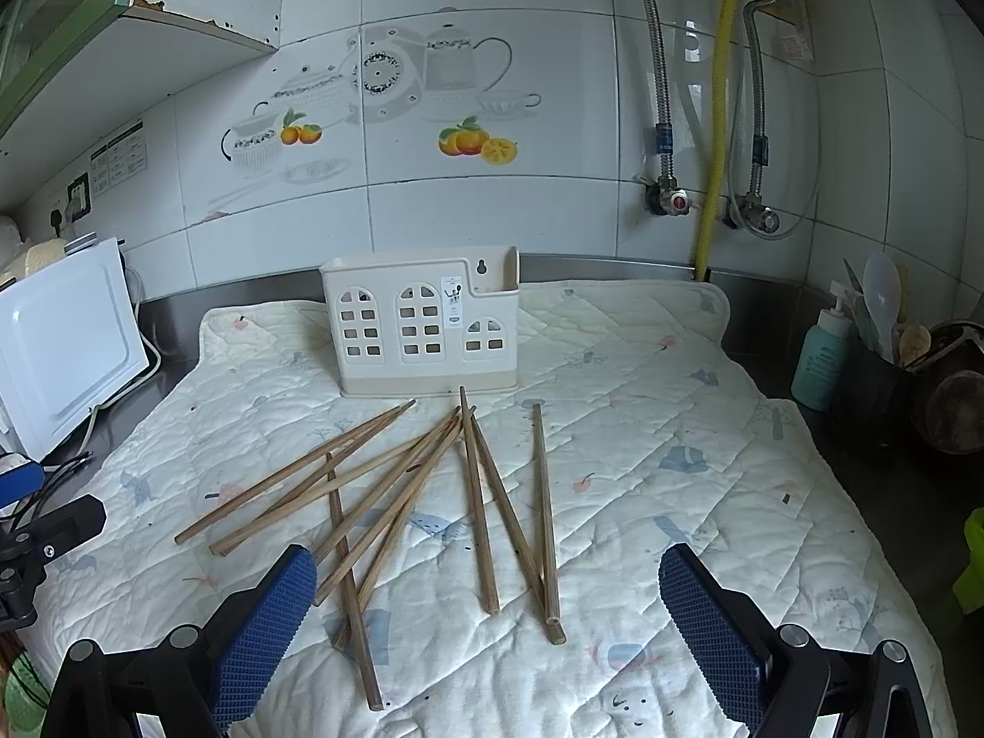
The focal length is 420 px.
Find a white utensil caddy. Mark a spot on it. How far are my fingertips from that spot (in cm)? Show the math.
Where the fingertips would meet: at (487, 546), depth ≈ 12.9 cm
White utensil caddy: at (422, 323), depth ≈ 39.5 cm
Forward = object depth − fingertip depth = 39.5 − 12.9 = 26.6 cm
Right of the fingertips ≈ -6.0 cm
Down from the fingertips ≈ -13.8 cm
Distance = √(forward² + right² + down²) = √(26.6² + (-6.0)² + (-13.8)²) = 30.6 cm
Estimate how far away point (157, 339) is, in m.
0.595
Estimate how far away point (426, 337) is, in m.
0.403
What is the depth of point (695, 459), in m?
0.327
